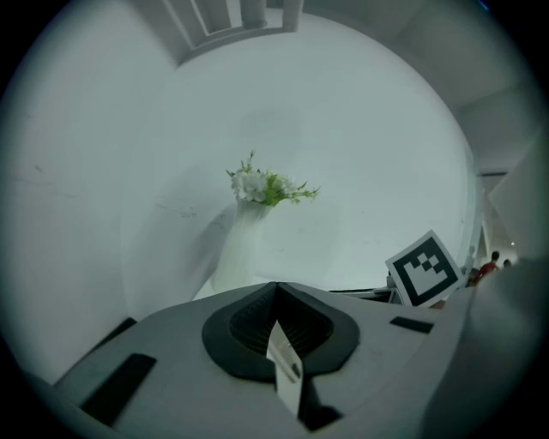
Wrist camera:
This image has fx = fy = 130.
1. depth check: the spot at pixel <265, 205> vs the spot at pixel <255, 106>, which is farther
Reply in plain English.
Of the spot at pixel <265, 205> and the spot at pixel <255, 106>, the camera is farther from the spot at pixel <255, 106>.
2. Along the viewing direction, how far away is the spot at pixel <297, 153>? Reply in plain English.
In camera coordinates, the spot at pixel <297, 153> has a depth of 401 mm.
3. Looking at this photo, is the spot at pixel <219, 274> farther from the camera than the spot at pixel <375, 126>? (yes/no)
no
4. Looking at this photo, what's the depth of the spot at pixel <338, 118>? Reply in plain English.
From the look of it, the spot at pixel <338, 118> is 389 mm from the camera.
